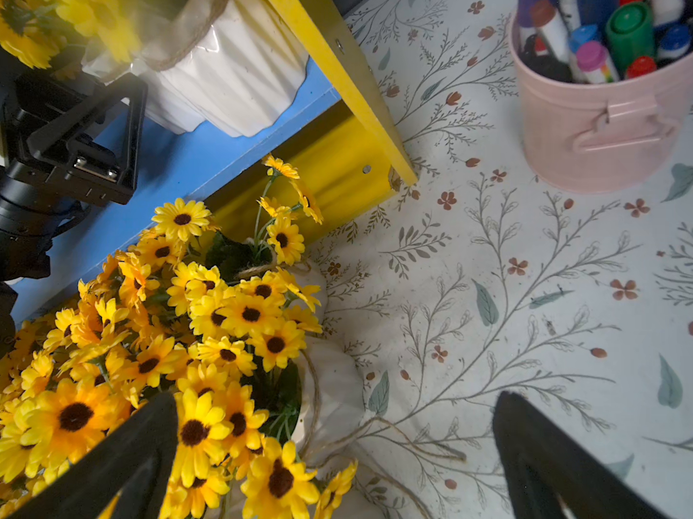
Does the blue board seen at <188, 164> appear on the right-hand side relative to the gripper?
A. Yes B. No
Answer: B
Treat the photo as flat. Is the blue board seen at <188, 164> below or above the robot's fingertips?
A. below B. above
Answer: B
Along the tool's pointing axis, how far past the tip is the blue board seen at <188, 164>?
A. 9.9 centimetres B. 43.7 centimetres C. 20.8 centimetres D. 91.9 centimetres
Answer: C
